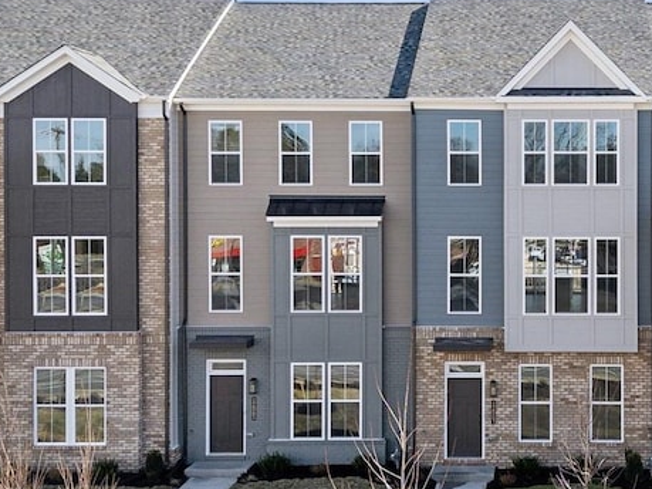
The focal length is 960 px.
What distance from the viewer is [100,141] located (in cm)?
2259

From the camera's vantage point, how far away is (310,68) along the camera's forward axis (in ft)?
80.7

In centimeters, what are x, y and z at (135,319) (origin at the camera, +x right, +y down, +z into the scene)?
(-445, 174, 2252)

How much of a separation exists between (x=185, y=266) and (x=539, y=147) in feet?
29.2

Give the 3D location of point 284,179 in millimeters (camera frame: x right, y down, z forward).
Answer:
(-1005, -1576, 23452)

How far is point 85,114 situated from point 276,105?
451cm

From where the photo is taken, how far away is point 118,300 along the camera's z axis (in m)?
22.6

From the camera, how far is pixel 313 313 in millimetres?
23050

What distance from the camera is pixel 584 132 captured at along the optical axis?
22.3 metres

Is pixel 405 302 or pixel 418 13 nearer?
pixel 405 302

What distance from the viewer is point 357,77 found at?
952 inches

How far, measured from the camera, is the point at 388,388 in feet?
76.2

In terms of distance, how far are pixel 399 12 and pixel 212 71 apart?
625 centimetres

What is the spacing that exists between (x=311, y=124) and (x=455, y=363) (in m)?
6.71

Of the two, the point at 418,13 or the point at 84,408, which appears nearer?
the point at 84,408

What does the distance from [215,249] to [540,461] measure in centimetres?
921

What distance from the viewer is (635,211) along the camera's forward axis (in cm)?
2226

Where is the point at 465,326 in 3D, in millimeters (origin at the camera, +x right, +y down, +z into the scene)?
(3314, 1943, 23002)

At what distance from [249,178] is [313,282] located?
117 inches

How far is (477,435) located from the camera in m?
23.1

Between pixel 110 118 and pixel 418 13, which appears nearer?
pixel 110 118
